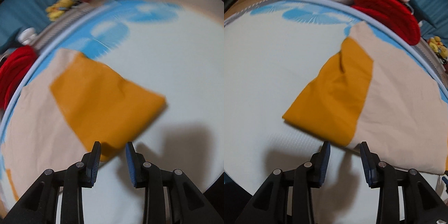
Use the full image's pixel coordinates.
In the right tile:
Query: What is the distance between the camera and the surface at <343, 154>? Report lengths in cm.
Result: 15.1 centimetres.
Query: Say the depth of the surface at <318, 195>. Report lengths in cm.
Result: 11.6 centimetres.
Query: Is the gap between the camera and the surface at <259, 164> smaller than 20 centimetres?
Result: Yep.
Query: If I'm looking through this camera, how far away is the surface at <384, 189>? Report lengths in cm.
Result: 4.7 centimetres.
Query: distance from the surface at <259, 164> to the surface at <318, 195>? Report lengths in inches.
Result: 3.7 inches.
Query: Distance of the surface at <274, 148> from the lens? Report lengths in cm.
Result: 12.3 centimetres.
